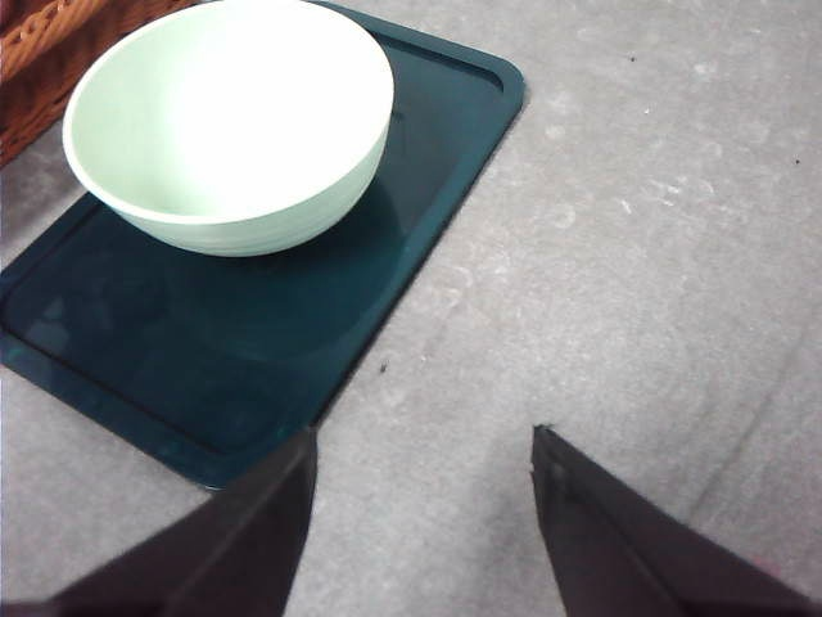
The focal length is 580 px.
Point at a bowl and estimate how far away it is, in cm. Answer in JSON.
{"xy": [229, 127], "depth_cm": 29.0}
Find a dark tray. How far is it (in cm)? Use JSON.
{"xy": [203, 356], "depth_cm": 24.4}
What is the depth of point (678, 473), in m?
0.221
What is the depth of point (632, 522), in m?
0.085
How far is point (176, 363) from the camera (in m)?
0.242
